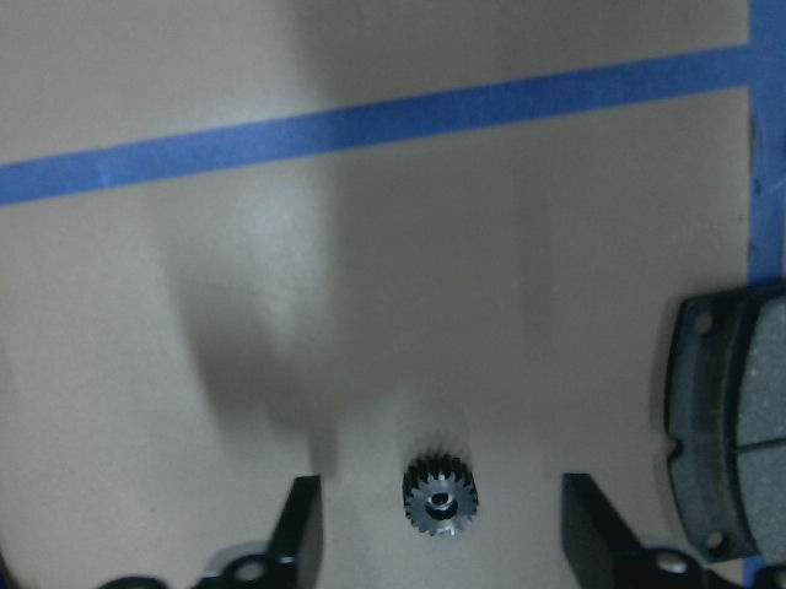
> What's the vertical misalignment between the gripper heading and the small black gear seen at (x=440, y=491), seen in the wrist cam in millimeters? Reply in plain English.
Roughly 1 millimeter up.
